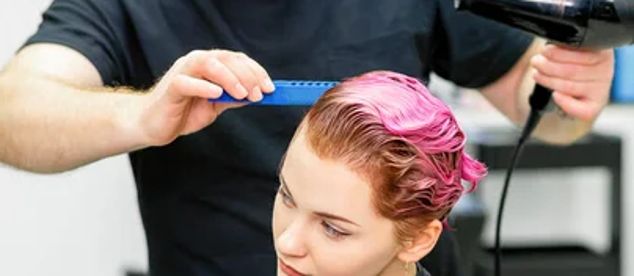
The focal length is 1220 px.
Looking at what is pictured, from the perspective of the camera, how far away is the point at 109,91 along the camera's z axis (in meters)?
1.65

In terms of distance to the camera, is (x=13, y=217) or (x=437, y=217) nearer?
(x=437, y=217)

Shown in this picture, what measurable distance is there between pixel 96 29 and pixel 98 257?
224 centimetres

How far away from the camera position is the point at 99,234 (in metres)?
3.96

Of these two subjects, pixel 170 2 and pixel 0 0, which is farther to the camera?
pixel 0 0

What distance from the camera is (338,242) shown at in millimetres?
1363

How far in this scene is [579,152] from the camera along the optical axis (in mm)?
3831

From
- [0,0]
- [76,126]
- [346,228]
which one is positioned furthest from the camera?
[0,0]

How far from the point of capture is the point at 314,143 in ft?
4.52

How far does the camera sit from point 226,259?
1861 millimetres

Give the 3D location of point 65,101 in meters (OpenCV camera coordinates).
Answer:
(-0.34, -0.05, 1.66)

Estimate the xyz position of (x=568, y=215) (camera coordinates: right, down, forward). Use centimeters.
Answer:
(83, 26, 406)

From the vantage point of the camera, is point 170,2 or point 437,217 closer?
point 437,217

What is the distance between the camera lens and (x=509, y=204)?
13.2 ft

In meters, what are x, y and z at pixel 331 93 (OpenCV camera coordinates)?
(0.02, -0.05, 1.41)

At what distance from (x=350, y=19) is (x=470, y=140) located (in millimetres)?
1933

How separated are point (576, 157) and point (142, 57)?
223 centimetres

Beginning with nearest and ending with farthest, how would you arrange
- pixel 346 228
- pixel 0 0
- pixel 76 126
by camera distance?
1. pixel 346 228
2. pixel 76 126
3. pixel 0 0

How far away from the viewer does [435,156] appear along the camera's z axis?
1.38m

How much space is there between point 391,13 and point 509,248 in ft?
7.11

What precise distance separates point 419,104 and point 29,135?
595 millimetres

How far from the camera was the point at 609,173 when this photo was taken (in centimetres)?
401

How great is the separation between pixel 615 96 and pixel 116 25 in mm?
2583
